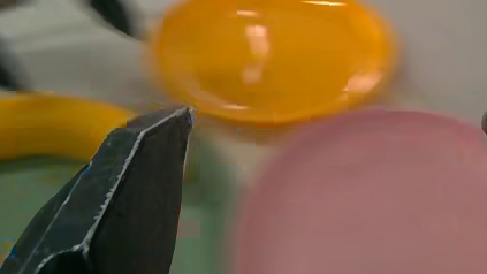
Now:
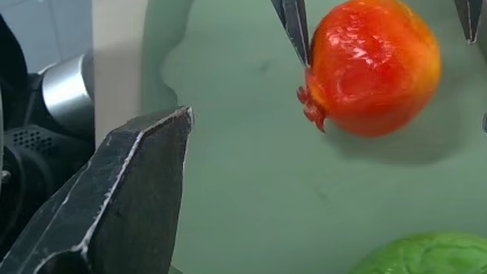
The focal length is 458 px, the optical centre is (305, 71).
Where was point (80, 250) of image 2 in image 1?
on the gripper
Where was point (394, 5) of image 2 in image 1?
hidden
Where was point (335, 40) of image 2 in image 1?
out of view
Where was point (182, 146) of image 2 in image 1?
on the gripper
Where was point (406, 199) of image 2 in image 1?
out of view
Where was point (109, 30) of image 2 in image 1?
out of view
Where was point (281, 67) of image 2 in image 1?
out of view
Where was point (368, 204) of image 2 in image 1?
out of view
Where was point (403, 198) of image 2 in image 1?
out of view
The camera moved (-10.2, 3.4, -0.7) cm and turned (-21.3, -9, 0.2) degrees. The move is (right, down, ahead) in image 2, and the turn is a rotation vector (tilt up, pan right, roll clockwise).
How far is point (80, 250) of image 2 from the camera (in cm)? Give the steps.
In image 1: it moves with the camera, so can't triangulate
Estimated depth ≈ 5.6 cm
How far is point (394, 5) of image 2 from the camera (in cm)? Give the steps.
In image 1: hidden, so can't triangulate
Estimated depth ≈ 20.5 cm
